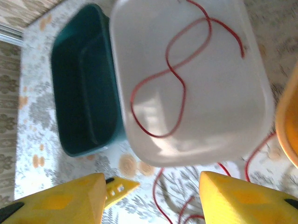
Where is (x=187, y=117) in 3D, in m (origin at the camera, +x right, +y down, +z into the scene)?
(0.052, 0.008, 0.254)

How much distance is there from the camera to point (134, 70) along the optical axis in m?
0.272

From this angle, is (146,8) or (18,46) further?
(18,46)

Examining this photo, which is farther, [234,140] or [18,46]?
[18,46]

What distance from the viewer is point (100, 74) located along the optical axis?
0.366m

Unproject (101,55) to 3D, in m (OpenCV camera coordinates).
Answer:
(-0.099, -0.114, 0.366)

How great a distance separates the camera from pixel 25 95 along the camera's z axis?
1.912 ft

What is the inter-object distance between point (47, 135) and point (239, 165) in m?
0.469

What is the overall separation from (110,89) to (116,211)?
0.224 m

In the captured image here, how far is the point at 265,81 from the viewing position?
148 mm

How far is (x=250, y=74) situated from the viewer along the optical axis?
20.9cm

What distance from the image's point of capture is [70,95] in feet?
1.210

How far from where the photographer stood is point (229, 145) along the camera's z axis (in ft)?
0.726

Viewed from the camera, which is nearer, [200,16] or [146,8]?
[200,16]

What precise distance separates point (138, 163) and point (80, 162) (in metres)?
0.161

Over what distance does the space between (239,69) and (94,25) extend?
0.893 ft

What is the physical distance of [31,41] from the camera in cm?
58.1
